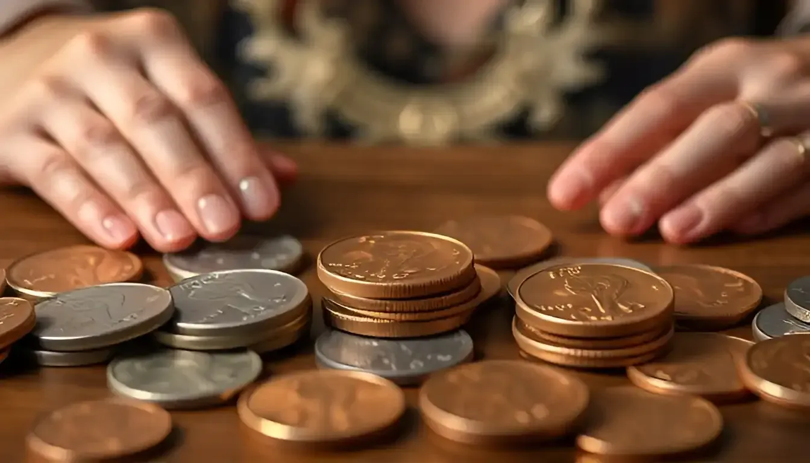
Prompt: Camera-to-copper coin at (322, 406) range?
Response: I'd say 0.247 m.

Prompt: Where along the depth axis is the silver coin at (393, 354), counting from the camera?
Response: Depth: 0.266 m.

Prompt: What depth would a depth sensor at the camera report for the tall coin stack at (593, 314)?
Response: Estimated at 0.265 m.

